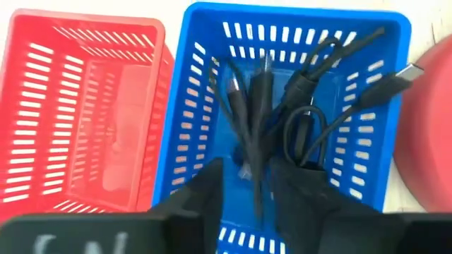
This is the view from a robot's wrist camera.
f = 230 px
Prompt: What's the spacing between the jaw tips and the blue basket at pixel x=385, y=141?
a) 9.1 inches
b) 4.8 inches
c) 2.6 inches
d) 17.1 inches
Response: c

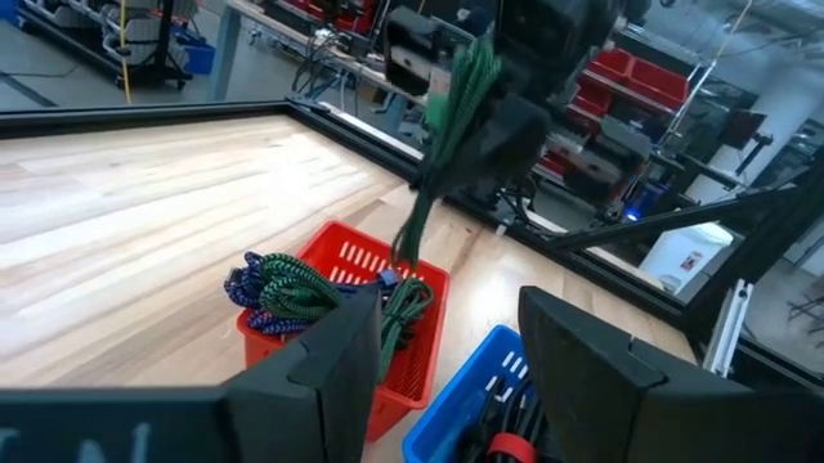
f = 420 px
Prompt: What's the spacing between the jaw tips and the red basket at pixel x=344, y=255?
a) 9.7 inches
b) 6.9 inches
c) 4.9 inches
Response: a

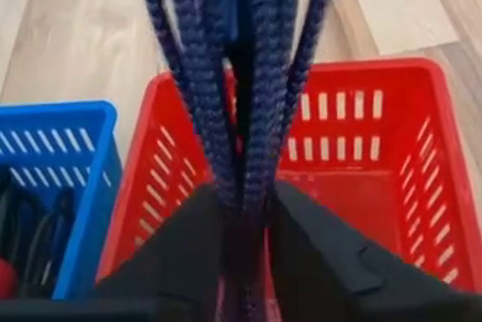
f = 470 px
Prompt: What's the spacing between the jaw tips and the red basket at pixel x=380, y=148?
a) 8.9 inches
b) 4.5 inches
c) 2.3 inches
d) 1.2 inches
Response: b

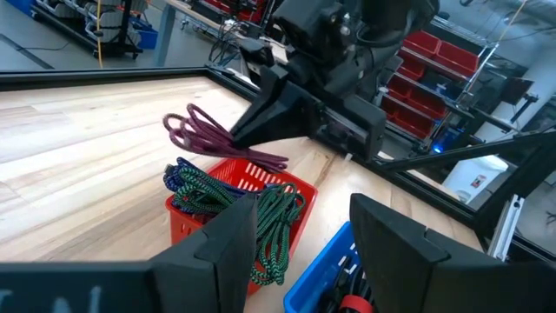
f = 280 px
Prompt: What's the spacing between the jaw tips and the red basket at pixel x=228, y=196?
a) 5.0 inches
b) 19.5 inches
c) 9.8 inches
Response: a

